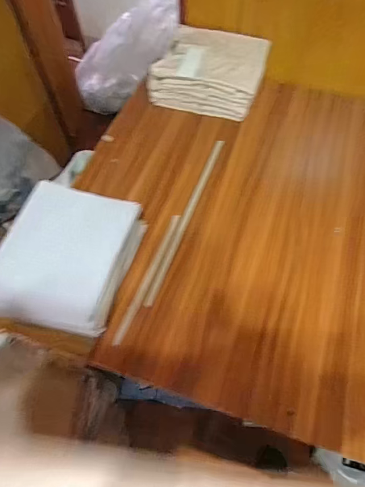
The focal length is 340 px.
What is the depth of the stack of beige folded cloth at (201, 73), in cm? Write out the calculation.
Opposite edges: (150, 66), (258, 90)
Physical size ≈ 29.4 cm
Size in pixels = √((258 - 150)² + (90 - 66)²) = 111 px
Depth = focal length · physical size / size in pixels = 340 · 29.4 / 111 = 90.1 cm
